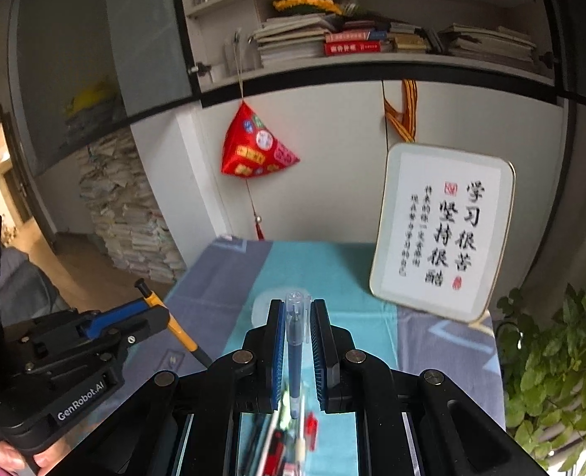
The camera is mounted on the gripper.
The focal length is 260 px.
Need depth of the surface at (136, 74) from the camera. Roughly 56.8 centimetres.
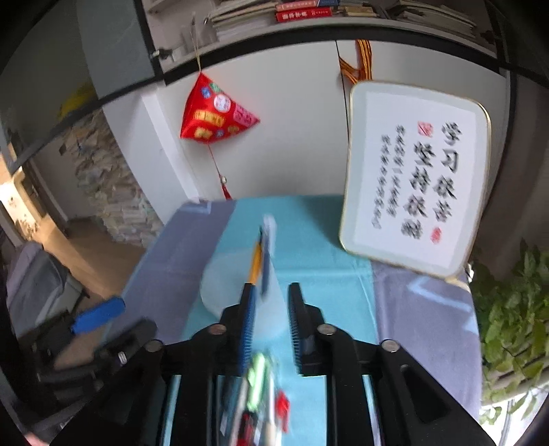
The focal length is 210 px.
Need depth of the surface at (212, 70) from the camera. Roughly 41.7 centimetres.
